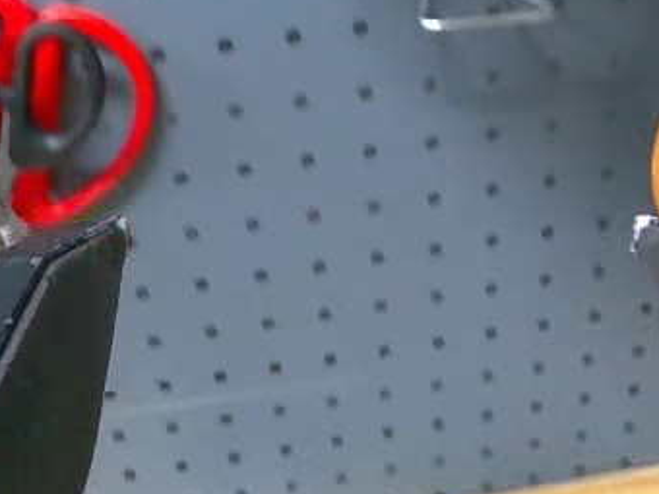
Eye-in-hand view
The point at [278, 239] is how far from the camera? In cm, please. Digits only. 31.2
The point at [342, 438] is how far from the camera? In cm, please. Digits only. 37.4
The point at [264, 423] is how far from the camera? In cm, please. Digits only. 36.3
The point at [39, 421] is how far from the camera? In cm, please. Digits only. 7.5
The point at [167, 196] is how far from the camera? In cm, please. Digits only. 29.5
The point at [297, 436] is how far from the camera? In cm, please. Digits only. 37.0
